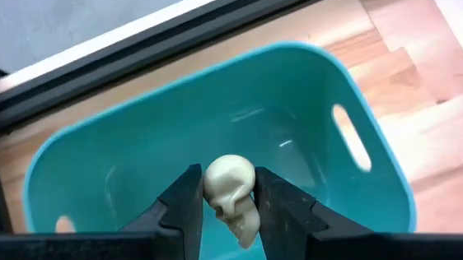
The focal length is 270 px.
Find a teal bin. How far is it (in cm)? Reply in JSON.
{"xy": [249, 109], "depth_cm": 17.1}
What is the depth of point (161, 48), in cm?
17.1
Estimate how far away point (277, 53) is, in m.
0.118
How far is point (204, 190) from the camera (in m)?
0.102
